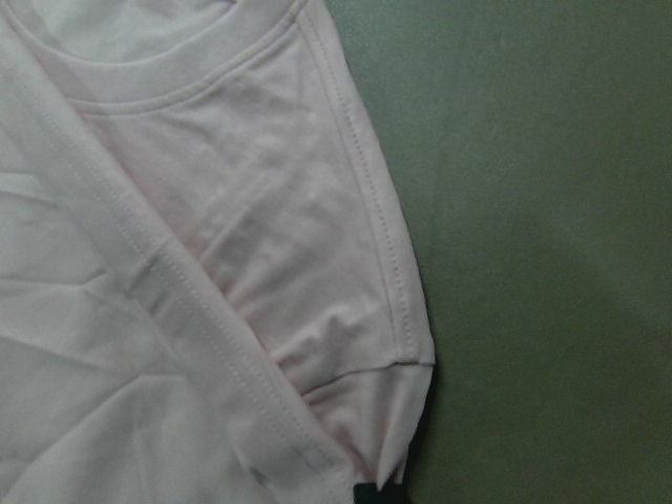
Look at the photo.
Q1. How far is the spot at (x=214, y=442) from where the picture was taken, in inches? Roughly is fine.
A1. 7 in

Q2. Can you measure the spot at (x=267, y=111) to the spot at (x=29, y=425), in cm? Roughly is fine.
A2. 14 cm

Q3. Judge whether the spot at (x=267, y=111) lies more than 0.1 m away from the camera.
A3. Yes

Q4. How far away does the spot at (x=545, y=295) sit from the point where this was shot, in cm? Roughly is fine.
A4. 16 cm

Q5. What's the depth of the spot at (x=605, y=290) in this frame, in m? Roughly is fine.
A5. 0.15 m

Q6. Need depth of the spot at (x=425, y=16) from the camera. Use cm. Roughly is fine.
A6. 17 cm

